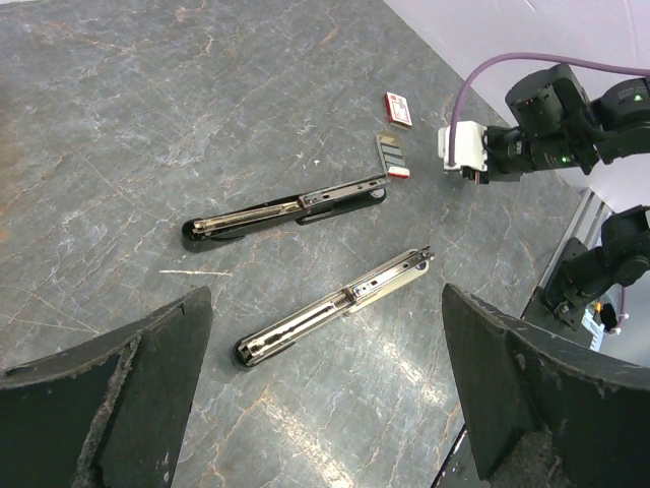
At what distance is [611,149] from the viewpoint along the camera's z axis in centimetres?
43.8

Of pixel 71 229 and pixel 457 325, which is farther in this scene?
pixel 71 229

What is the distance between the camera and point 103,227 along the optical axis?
376mm

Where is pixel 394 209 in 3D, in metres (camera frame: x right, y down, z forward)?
(0.089, -0.049, 0.560)

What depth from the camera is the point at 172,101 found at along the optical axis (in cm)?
48.5

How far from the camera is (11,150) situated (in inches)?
14.74

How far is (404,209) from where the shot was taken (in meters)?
0.57

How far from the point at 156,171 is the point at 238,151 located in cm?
10.2

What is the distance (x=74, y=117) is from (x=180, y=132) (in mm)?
106

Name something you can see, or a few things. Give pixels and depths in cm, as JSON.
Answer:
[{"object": "black stapler", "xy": [284, 208], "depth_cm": 44.8}, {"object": "white-and-red staple box", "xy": [398, 108], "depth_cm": 66.9}, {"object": "silver stapler", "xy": [335, 310], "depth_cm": 42.0}]

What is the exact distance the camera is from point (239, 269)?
16.35 inches

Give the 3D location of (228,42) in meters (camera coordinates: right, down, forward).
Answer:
(-0.152, -0.298, 0.581)

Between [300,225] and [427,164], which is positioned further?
[427,164]

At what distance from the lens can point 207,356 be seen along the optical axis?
1.183 feet

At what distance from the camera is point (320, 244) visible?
475mm

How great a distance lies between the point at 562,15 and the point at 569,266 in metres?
0.47

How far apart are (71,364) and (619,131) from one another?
52.3 cm

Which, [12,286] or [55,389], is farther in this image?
[12,286]
